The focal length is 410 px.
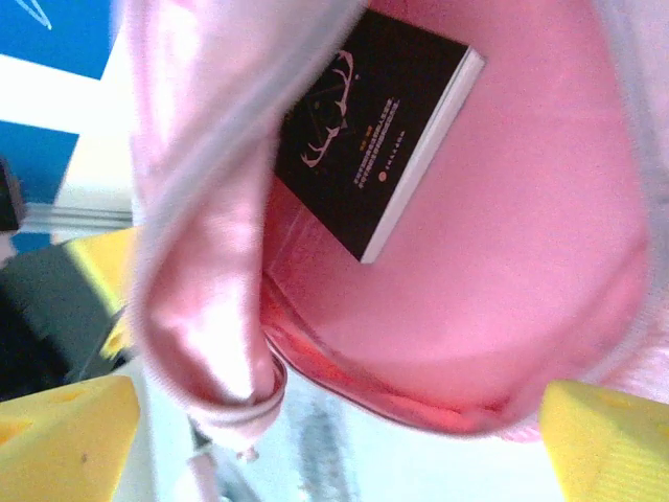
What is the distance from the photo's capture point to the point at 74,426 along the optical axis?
0.243ft

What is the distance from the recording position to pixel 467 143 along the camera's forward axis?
8.74 inches

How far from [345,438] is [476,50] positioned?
1.004 ft

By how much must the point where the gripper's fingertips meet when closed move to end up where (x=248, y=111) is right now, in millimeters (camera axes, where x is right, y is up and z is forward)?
(-25, 74, 23)

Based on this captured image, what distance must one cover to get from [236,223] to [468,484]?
9.44 inches

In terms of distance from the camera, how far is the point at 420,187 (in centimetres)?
24.4

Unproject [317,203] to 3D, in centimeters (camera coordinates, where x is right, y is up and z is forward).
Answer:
(-1.0, 3.3, 29.6)

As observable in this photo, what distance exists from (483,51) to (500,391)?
176 millimetres

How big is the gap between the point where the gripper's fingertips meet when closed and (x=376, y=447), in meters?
0.26

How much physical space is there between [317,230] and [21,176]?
0.63 meters

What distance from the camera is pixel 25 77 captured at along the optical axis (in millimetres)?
487

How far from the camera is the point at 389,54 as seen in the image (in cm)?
24.2

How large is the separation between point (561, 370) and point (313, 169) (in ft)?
0.65

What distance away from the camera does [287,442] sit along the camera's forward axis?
0.41 metres

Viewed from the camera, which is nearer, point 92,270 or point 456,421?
point 92,270

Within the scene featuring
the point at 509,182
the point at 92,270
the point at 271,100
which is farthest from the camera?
the point at 509,182

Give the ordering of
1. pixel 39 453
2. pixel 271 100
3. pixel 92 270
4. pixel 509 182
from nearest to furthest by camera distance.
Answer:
pixel 39 453 < pixel 271 100 < pixel 92 270 < pixel 509 182

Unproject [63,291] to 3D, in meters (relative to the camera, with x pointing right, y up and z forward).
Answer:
(-0.112, -0.017, 0.169)

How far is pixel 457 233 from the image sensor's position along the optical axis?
0.756 ft

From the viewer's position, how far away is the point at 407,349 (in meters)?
0.26

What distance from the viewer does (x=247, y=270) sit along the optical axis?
13.8cm

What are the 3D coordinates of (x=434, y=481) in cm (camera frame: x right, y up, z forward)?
(7.2, -16.2, 28.3)

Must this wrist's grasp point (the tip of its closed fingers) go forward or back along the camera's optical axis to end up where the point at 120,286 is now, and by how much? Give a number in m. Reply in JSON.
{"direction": "forward", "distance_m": 0.073}

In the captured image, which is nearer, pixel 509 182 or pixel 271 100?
pixel 271 100

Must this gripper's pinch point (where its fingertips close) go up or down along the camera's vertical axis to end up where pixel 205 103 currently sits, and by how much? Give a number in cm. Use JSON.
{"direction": "up", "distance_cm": 7.6}

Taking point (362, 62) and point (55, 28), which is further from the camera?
point (55, 28)

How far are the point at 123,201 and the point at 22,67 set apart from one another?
37.7 centimetres
